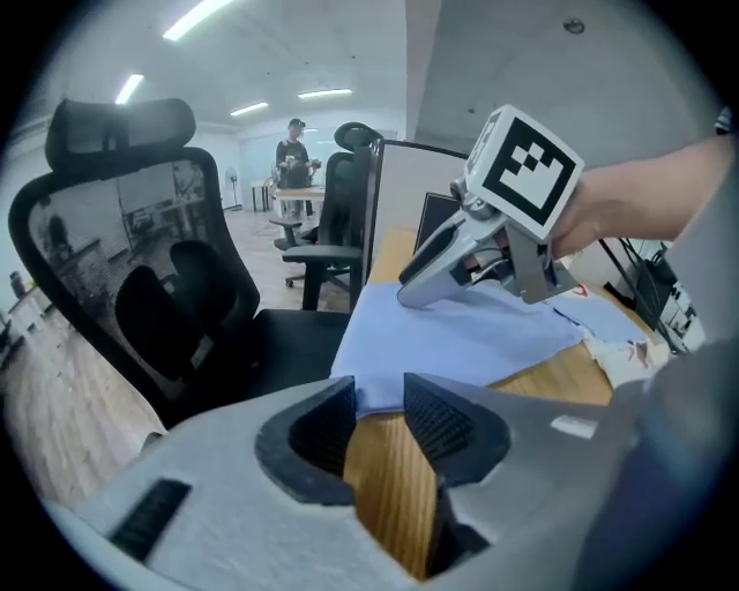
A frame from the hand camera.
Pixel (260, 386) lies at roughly 37 cm from the camera.
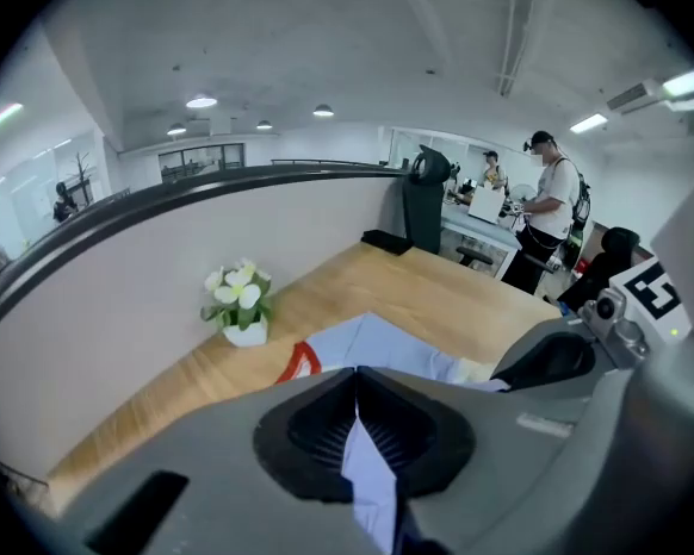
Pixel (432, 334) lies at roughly 34 cm from the camera.
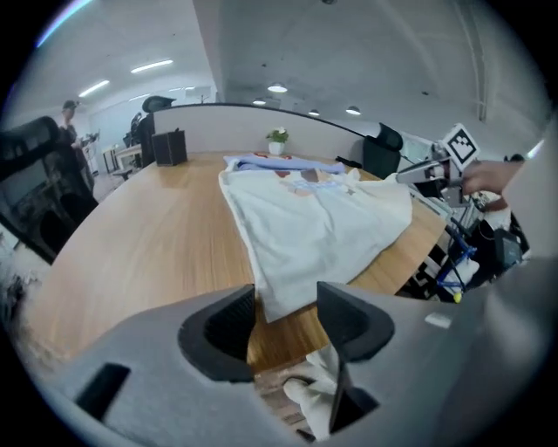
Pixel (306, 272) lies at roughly 13 cm from the camera.
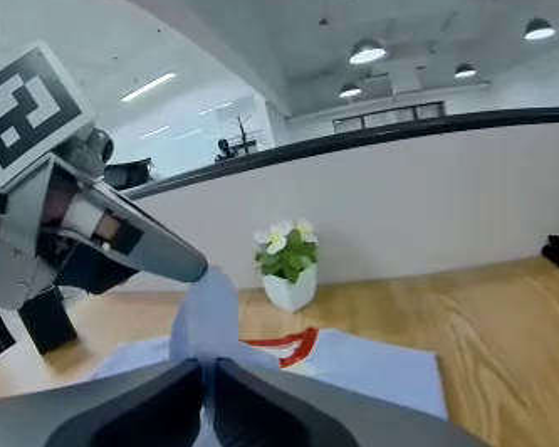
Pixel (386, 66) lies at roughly 521 cm from the camera.
